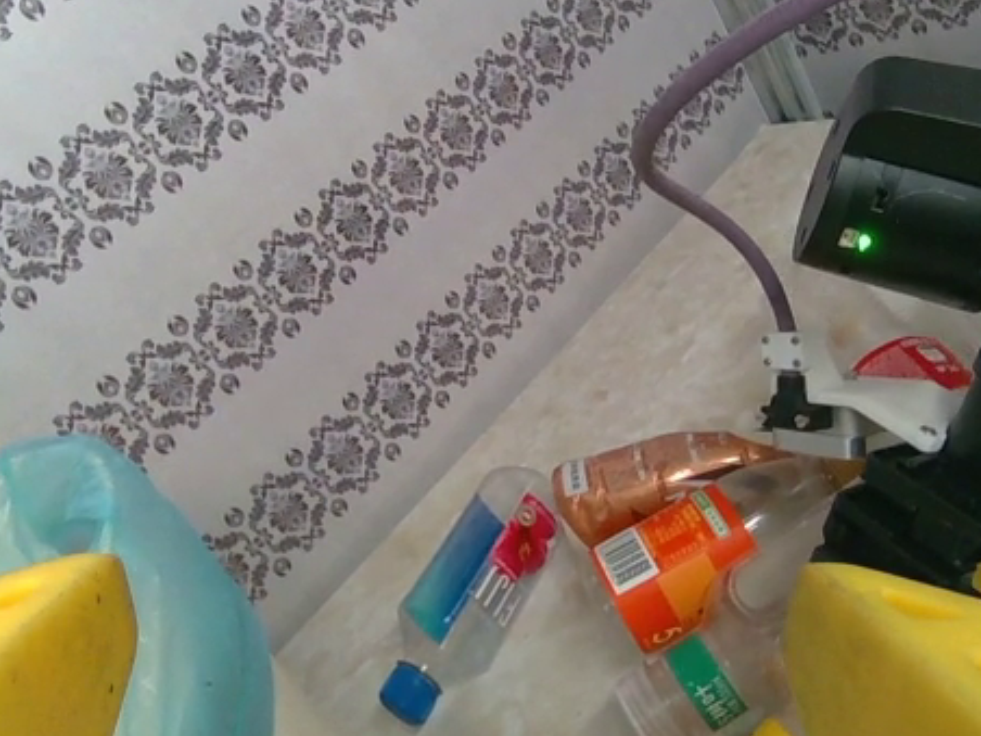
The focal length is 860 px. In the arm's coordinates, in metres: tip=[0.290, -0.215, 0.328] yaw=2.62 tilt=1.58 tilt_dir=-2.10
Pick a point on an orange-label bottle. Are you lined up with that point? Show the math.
Orange-label bottle: at (667, 559)
Where the gripper would land if it went straight down: below the image
Gap right in the image ≈ -0.028 m
Gap up in the image ≈ 0.255 m
Image right, in the arm's axes = (cos(yaw), sin(yaw)) = (cos(2.62), sin(2.62)) = (-0.867, 0.498)
Image up, in the arm's axes = (-sin(yaw), cos(yaw)) = (-0.498, -0.867)
Move = gap right · image right + gap up · image up = -0.028 · (-0.867, 0.498) + 0.255 · (-0.498, -0.867) = (-0.103, -0.235) m
Goal = tip + move = (0.290, -0.215) + (-0.103, -0.235) = (0.187, -0.450) m
Length of the move = √((-0.103)² + (-0.235)²) = 0.257 m
Lined up (within 0.02 m)? 0.257 ≥ 0.02, so no
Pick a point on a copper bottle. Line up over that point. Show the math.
Copper bottle: at (684, 467)
Where the gripper would land if it went straight down: below the image
Gap right in the image ≈ -0.005 m
Gap up in the image ≈ 0.316 m
Image right, in the arm's axes = (cos(yaw), sin(yaw)) = (cos(2.62), sin(2.62)) = (-0.867, 0.498)
Image up, in the arm's axes = (-sin(yaw), cos(yaw)) = (-0.498, -0.867)
Move = gap right · image right + gap up · image up = -0.005 · (-0.867, 0.498) + 0.316 · (-0.498, -0.867) = (-0.153, -0.276) m
Goal = tip + move = (0.290, -0.215) + (-0.153, -0.276) = (0.137, -0.491) m
Length of the move = √((-0.153)² + (-0.276)²) = 0.316 m
Lined up before moving (within 0.02 m)? 0.316 ≥ 0.02, so no
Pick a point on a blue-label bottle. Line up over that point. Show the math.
Blue-label bottle: at (478, 585)
Where the gripper would land if it went straight down: below the image
Gap right in the image ≈ -0.143 m
Gap up in the image ≈ 0.311 m
Image right, in the arm's axes = (cos(yaw), sin(yaw)) = (cos(2.62), sin(2.62)) = (-0.867, 0.498)
Image up, in the arm's axes = (-sin(yaw), cos(yaw)) = (-0.498, -0.867)
Move = gap right · image right + gap up · image up = -0.143 · (-0.867, 0.498) + 0.311 · (-0.498, -0.867) = (-0.031, -0.341) m
Goal = tip + move = (0.290, -0.215) + (-0.031, -0.341) = (0.259, -0.556) m
Length of the move = √((-0.031)² + (-0.341)²) = 0.342 m
Lined up before moving (within 0.02 m)? 0.342 ≥ 0.02, so no
